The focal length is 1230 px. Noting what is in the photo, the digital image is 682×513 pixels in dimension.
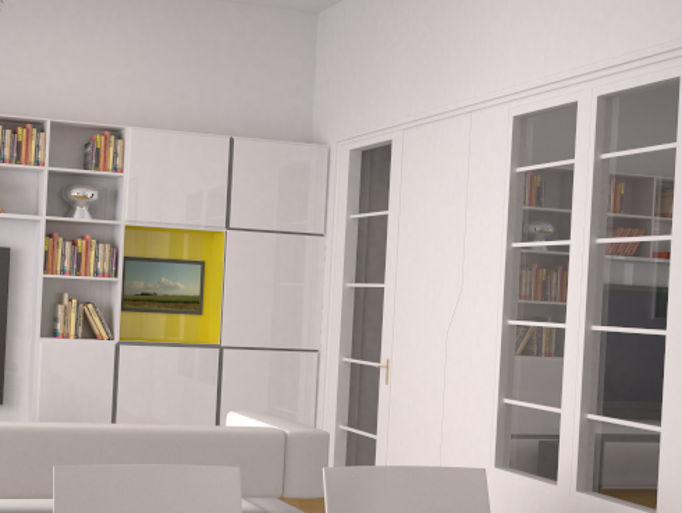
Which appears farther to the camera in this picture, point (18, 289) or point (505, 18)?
point (18, 289)

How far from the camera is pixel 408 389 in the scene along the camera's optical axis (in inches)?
295

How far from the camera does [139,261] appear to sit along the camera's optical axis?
8.68 m

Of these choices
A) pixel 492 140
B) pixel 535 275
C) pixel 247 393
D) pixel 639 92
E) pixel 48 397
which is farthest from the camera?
pixel 247 393

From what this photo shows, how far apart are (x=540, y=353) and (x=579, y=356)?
41 centimetres

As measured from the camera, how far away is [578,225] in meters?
5.94

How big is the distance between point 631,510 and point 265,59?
16.1 ft

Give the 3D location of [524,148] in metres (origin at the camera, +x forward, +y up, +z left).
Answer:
(6.53, 0.56, -0.95)

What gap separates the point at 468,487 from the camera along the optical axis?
3.34m

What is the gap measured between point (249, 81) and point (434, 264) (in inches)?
101

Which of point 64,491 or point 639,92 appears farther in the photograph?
point 639,92

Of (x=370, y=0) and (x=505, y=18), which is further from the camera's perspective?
(x=370, y=0)

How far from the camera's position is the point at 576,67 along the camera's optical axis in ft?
19.8

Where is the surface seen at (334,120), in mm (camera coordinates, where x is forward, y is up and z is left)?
(8892, 967, 50)

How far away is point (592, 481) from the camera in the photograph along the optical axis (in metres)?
5.77

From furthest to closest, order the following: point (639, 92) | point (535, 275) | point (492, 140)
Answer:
point (492, 140) > point (535, 275) > point (639, 92)

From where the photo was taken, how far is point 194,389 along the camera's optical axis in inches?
335

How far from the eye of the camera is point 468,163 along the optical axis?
699 cm

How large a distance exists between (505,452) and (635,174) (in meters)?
1.69

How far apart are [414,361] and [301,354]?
1.54m

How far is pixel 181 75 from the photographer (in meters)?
8.92

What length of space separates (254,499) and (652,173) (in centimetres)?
224

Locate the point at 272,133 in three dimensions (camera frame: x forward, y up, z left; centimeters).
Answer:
(917, 91, 51)
